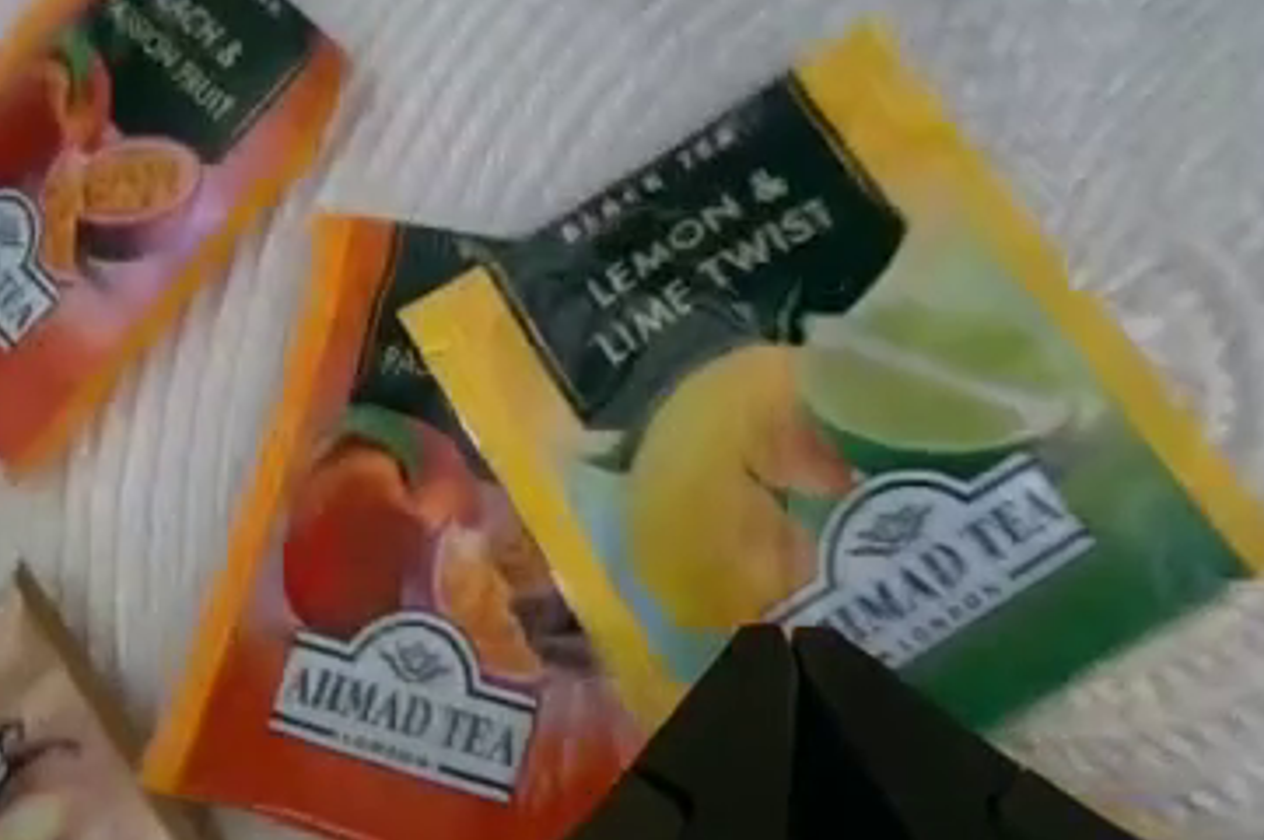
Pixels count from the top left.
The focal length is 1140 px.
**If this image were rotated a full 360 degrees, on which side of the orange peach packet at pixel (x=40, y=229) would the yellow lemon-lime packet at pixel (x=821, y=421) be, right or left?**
right

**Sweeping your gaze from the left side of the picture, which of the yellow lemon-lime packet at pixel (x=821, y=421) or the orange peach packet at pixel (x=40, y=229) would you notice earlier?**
the orange peach packet

